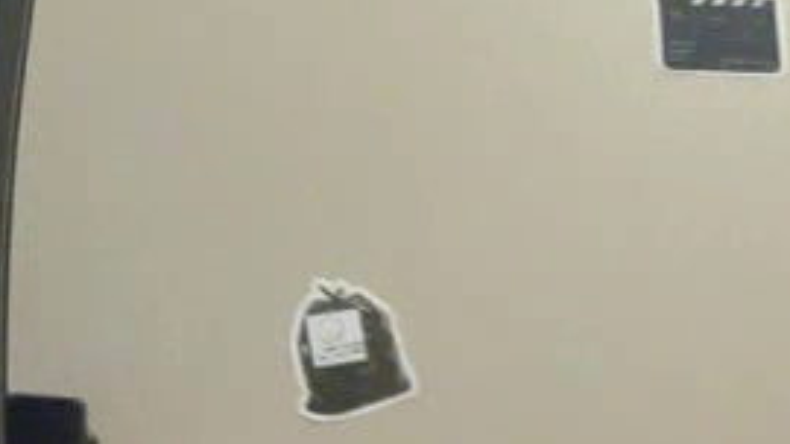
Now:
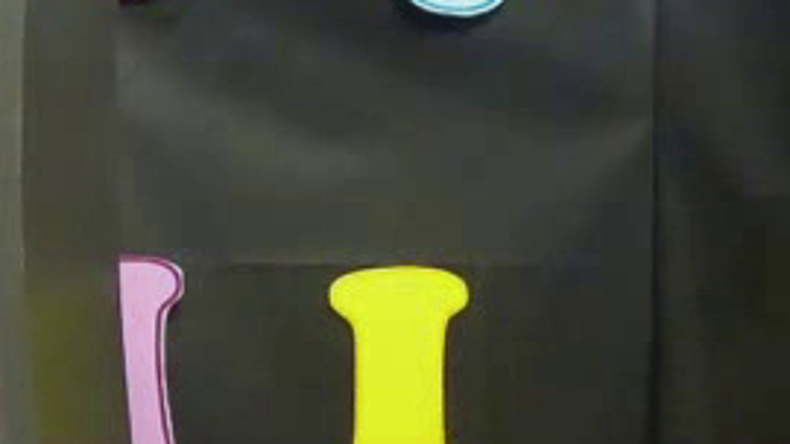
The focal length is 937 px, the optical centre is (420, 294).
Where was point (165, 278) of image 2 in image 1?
hidden
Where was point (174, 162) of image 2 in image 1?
hidden
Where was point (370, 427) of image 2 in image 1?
out of view
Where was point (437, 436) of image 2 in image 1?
out of view
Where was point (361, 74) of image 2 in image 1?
out of view
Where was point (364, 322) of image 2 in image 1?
out of view
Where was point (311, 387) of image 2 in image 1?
out of view
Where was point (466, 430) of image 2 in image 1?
out of view
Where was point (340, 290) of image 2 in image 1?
out of view
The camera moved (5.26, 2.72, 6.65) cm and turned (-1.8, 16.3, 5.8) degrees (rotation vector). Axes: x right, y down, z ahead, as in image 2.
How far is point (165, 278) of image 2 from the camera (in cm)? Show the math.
In image 1: hidden, so can't triangulate
Depth by eye ~ 105.1 cm
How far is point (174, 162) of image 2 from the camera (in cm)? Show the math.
In image 1: hidden, so can't triangulate
Depth by eye ~ 105.4 cm
